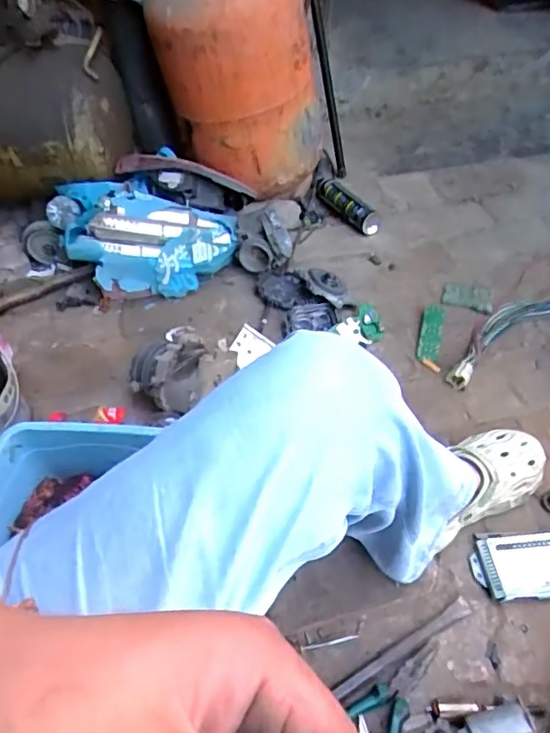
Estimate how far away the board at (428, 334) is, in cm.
100.9
